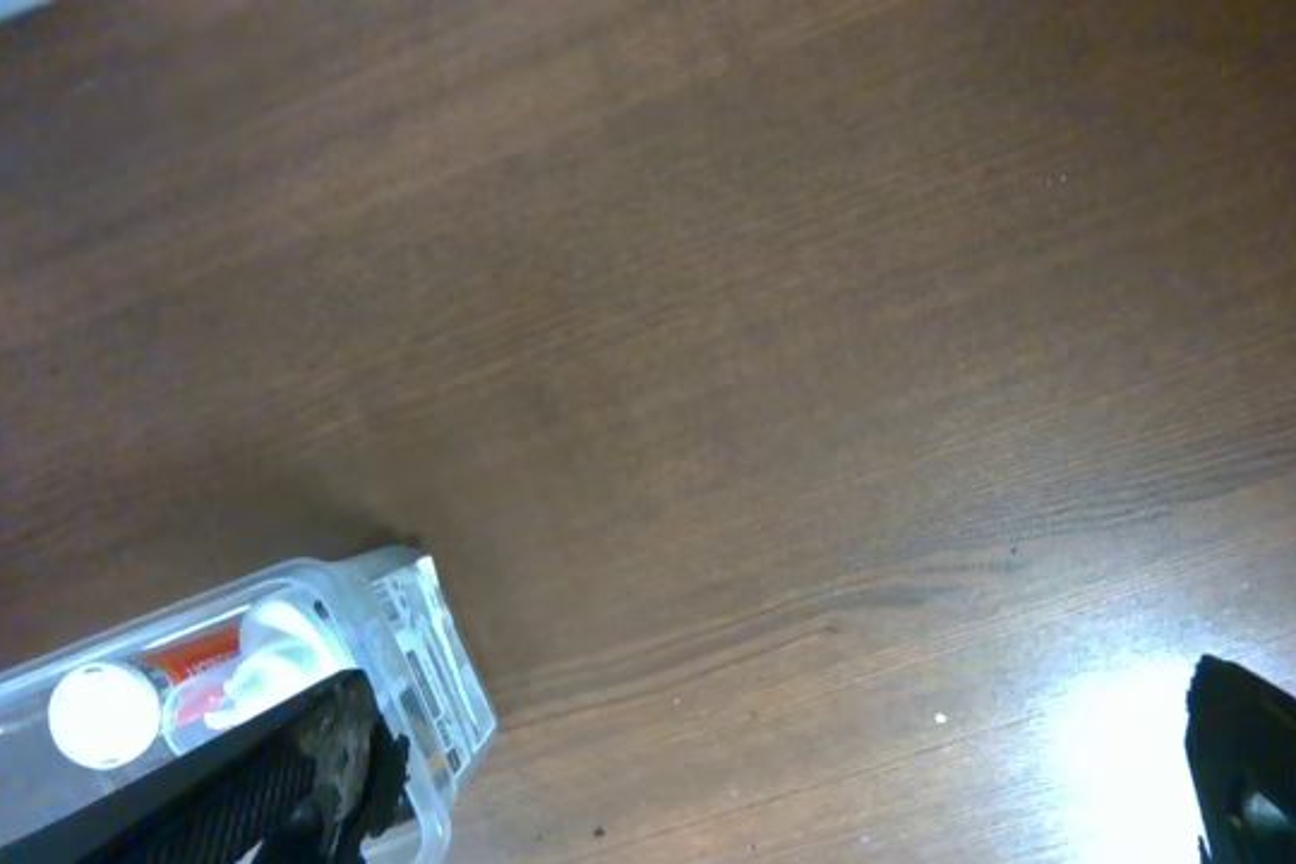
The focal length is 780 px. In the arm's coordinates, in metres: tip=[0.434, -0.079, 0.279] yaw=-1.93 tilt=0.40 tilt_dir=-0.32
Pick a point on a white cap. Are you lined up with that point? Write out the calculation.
White cap: pixel (102, 716)
Going straight down, the gripper lands at: (765, 483)
Offset right in the image ≈ -0.213 m
Offset up in the image ≈ -0.064 m
Image right, in the arm's axes = (cos(yaw), sin(yaw)) = (cos(-1.93), sin(-1.93)) = (-0.352, -0.936)
Image up, in the arm's axes = (-sin(yaw), cos(yaw)) = (0.936, -0.352)
Move = offset right × image right + offset up × image up = -0.213 × (-0.352, -0.936) + (-0.064) × (0.936, -0.352) = (0.015, 0.222) m
Goal = tip + move = (0.434, -0.079) + (0.015, 0.222) = (0.449, 0.143) m
Length of the move = √(0.015² + 0.222²) = 0.223 m
Lined up (within 0.02 m)? 0.223 ≥ 0.02, so no
